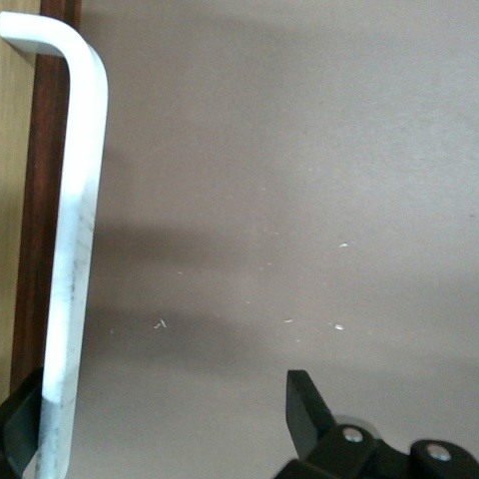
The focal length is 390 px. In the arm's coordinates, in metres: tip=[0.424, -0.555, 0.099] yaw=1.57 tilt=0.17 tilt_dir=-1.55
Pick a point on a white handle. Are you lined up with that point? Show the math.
White handle: pixel (37, 34)
Where the gripper would land: (210, 316)
Offset right in the image ≈ -0.032 m
Offset up in the image ≈ 0.133 m
Image right, in the arm's axes = (cos(yaw), sin(yaw)) = (cos(1.57), sin(1.57)) = (0.001, 1.000)
Image up, in the arm's axes = (-sin(yaw), cos(yaw)) = (-1.000, 0.001)
Move = offset right × image right + offset up × image up = -0.032 × (0.001, 1.000) + 0.133 × (-1.000, 0.001) = (-0.133, -0.032) m
Target = tip + move = (0.424, -0.555) + (-0.133, -0.032) = (0.291, -0.587) m
Distance to move = √((-0.133)² + (-0.032)²) = 0.137 m
Lined up (within 0.02 m)? 0.137 ≥ 0.02, so no
